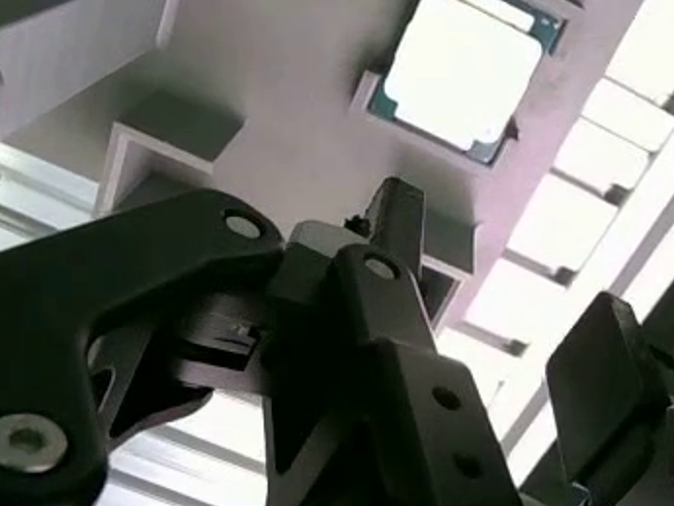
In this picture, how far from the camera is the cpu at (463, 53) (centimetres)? 25.4 cm
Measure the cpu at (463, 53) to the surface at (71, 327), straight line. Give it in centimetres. 19.6 cm
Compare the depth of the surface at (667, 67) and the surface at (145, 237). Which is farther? the surface at (667, 67)
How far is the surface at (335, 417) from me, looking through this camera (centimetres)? 10.0 cm
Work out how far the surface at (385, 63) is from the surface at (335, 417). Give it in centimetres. 19.7 cm
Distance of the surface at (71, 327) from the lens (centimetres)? 8.6 cm
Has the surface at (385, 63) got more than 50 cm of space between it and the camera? no
